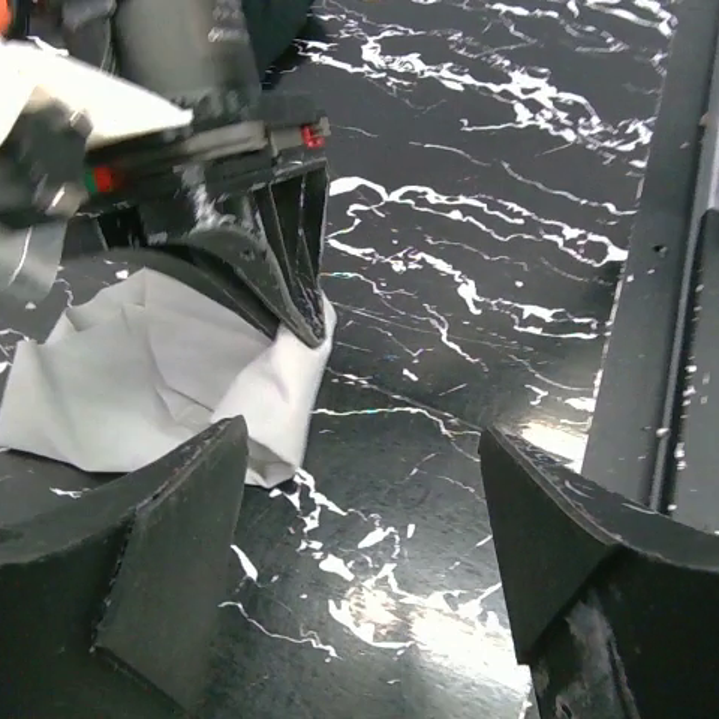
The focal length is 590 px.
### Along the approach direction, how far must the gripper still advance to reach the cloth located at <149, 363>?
Depth-wise, along the approach, the cloth located at <149, 363> lies in front of the fingers by 106mm.

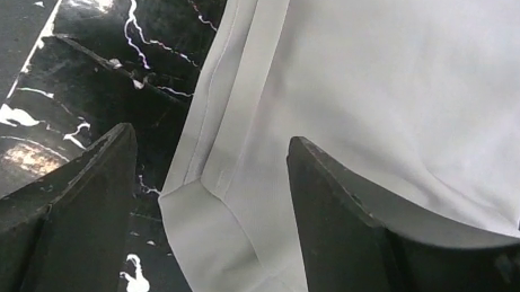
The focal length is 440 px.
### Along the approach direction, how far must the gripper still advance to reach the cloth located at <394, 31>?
Depth-wise, along the approach, the cloth located at <394, 31> lies in front of the fingers by 43mm.

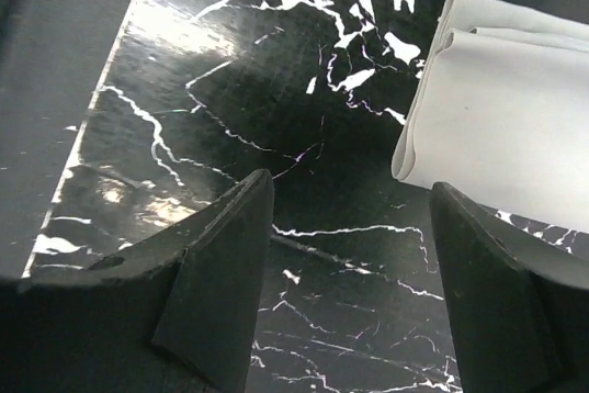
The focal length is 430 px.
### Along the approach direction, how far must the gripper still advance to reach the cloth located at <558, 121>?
Depth-wise, along the approach, the cloth located at <558, 121> lies in front of the fingers by 36mm.

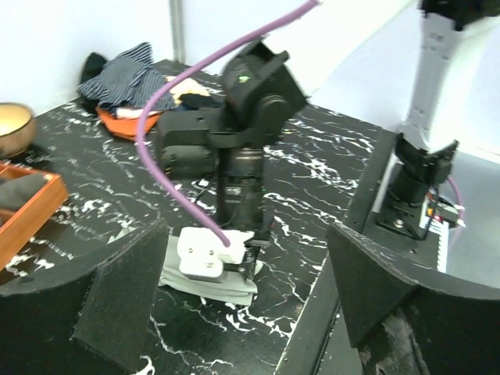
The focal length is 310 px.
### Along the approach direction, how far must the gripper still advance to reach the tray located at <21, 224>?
Depth-wise, along the approach, the tray located at <21, 224> lies in front of the fingers by 159mm.

